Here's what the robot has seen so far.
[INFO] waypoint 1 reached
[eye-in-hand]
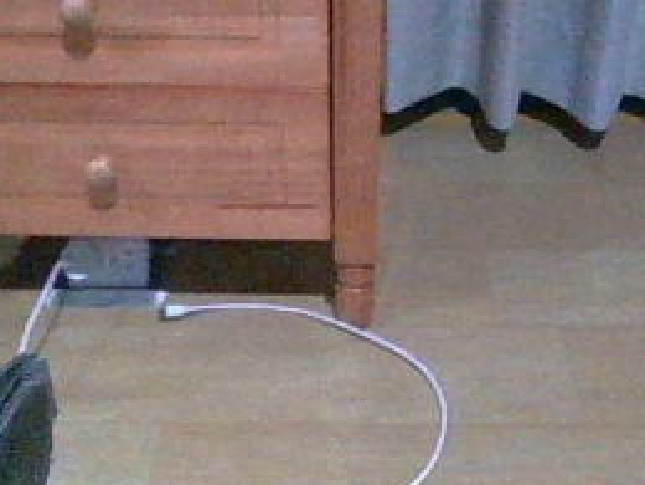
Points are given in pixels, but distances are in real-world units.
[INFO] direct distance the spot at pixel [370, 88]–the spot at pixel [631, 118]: 576 mm
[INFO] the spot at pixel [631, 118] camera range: 1226 mm
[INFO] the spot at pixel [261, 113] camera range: 801 mm
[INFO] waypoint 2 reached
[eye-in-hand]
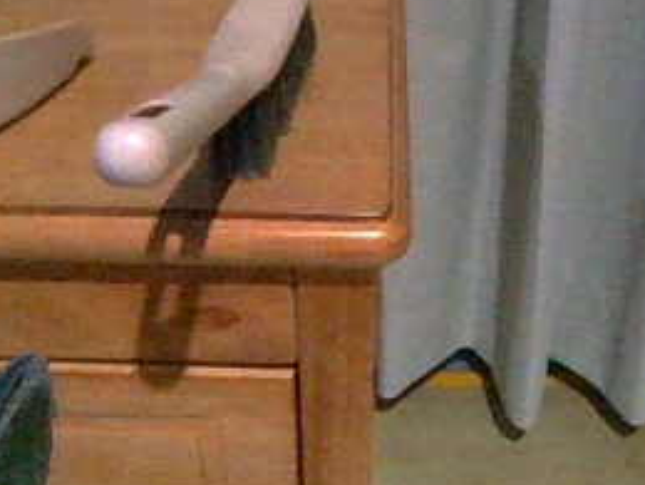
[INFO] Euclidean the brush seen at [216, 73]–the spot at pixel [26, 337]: 187 mm
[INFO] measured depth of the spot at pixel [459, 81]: 875 mm
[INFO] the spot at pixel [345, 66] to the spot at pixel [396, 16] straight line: 88 mm
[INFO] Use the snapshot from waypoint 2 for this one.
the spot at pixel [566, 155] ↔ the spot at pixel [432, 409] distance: 318 mm
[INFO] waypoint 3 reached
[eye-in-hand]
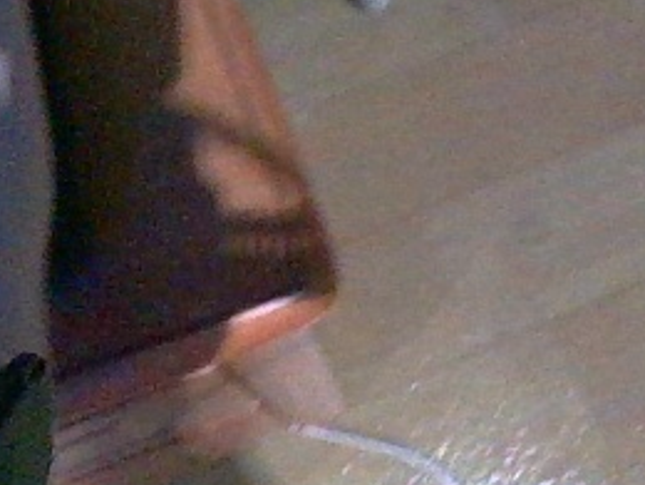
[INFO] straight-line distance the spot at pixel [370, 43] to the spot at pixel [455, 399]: 322 mm
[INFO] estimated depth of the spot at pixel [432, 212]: 828 mm
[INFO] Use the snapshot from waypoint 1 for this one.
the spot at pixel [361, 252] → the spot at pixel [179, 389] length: 198 mm
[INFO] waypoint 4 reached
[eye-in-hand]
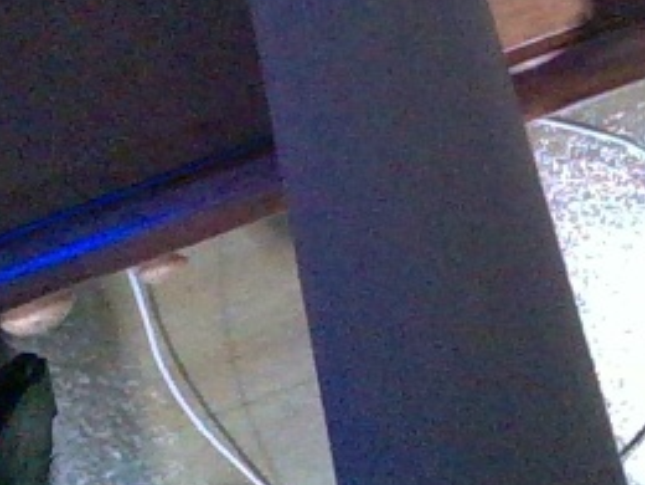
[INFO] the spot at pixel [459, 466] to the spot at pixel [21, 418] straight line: 41 mm
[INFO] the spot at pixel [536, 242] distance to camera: 91 mm
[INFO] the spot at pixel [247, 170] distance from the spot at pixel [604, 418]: 79 mm
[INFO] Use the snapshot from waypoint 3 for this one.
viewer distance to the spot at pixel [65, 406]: 292 mm
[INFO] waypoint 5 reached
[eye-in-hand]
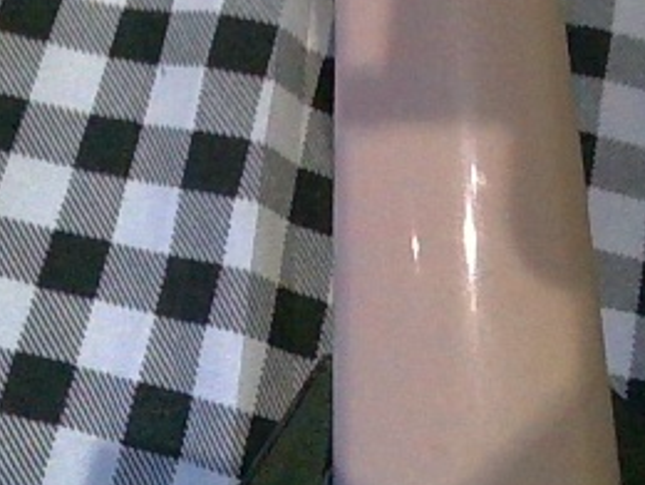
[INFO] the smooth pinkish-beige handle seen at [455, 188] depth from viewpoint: 83 mm
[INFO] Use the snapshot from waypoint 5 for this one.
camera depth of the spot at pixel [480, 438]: 77 mm
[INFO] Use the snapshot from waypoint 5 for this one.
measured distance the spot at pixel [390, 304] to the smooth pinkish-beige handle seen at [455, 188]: 11 mm
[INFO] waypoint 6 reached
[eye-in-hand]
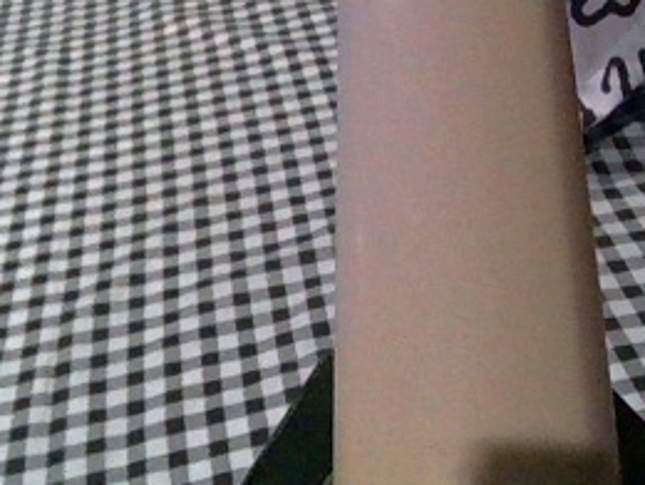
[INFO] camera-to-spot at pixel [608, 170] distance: 599 mm
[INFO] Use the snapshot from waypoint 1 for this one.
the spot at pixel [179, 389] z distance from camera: 881 mm
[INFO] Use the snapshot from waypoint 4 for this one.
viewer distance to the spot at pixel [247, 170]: 155 mm
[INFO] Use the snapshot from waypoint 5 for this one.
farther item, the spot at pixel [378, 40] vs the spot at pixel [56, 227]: the spot at pixel [56, 227]
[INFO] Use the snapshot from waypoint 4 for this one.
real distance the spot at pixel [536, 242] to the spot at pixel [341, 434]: 25 mm
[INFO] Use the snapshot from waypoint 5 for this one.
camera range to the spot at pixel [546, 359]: 80 mm
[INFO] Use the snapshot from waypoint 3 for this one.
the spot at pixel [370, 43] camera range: 880 mm
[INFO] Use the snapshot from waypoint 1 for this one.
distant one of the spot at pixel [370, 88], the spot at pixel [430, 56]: the spot at pixel [430, 56]
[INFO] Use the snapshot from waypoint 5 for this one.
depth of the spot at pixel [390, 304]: 83 mm
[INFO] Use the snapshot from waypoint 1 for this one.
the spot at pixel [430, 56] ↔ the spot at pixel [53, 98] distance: 473 mm
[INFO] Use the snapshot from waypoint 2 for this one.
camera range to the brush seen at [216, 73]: 409 mm
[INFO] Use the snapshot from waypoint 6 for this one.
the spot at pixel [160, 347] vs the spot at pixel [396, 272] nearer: the spot at pixel [396, 272]
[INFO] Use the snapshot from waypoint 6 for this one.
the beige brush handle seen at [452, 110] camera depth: 88 mm
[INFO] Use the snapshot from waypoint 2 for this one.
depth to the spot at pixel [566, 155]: 836 mm
